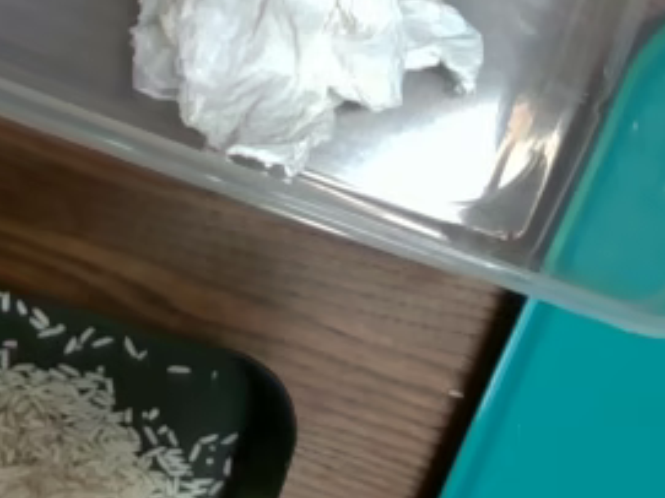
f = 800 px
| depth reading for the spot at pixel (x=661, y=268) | 194 millimeters |
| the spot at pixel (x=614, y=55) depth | 273 millimeters |
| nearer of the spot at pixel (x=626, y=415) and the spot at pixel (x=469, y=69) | the spot at pixel (x=469, y=69) |
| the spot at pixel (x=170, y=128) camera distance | 250 millimeters |
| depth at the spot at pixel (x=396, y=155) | 265 millimeters |
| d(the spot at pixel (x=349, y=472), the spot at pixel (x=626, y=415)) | 106 millimeters |
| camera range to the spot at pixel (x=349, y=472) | 276 millimeters |
